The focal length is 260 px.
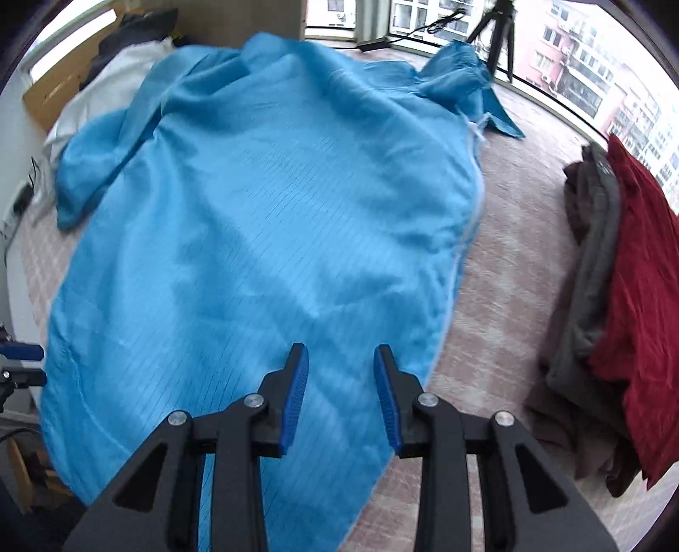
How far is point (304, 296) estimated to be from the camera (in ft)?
0.459

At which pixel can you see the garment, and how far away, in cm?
(263,237), 15.5 cm

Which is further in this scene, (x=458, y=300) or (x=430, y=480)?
(x=458, y=300)

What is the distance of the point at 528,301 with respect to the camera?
15.2 cm

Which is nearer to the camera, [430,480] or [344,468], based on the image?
[430,480]

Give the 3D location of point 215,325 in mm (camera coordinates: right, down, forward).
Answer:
(-70, 24, 135)

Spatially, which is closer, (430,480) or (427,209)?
(430,480)

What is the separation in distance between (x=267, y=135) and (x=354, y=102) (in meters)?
0.084

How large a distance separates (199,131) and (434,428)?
0.281m

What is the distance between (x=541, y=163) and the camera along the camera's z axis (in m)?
0.215

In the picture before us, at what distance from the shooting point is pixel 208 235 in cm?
15.8

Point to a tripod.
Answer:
[496, 33]

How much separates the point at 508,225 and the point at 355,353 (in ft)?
0.518

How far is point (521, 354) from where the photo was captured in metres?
0.138

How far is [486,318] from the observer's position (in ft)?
0.484

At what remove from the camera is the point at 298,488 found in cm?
9.8

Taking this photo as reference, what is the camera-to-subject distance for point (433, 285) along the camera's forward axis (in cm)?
13.7

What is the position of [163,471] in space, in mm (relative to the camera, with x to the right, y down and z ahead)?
(-47, 50, 44)
